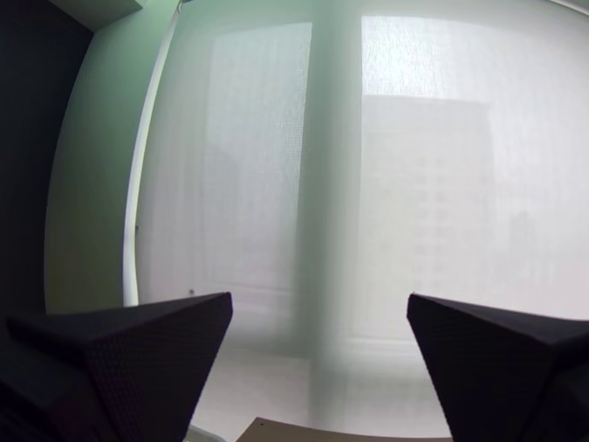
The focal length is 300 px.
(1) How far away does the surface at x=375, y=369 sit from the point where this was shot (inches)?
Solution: 23.6
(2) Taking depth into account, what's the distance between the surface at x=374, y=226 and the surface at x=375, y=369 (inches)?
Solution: 12.6
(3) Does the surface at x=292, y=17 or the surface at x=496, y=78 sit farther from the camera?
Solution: surface at x=292, y=17
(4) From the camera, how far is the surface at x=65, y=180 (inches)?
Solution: 34.4
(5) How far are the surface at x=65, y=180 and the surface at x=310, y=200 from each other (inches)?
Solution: 36.2
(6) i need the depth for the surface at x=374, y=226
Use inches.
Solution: 24.3
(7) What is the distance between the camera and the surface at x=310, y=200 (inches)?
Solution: 25.8
